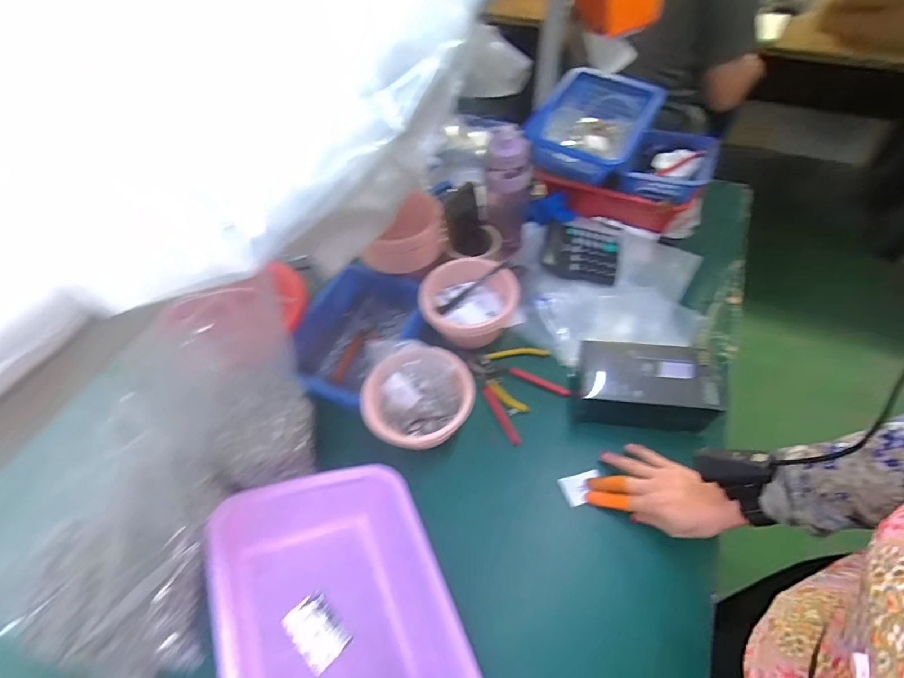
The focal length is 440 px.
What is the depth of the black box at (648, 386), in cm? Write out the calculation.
Edges: (572, 382), (726, 394)
True size ≈ 23.0 cm
Size in the image = √((726 − 572)² + (394 − 382)²) = 154 px
Depth = focal length × true size ÷ size in the image = 440 × 23.0 ÷ 154 = 65.7 cm
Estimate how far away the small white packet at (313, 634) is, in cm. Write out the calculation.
Edges: (297, 603), (335, 659)
True size ≈ 7.5 cm
Size in the image = √((335 − 297)² + (659 − 603)²) = 68 px
Depth = focal length × true size ÷ size in the image = 440 × 7.5 ÷ 68 = 48.5 cm
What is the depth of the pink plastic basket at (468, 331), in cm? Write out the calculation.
Edges: (417, 302), (519, 302)
True size ≈ 17.4 cm
Size in the image = 519 − 417 = 102 px
Depth = focal length × true size ÷ size in the image = 440 × 17.4 ÷ 102 = 75.1 cm
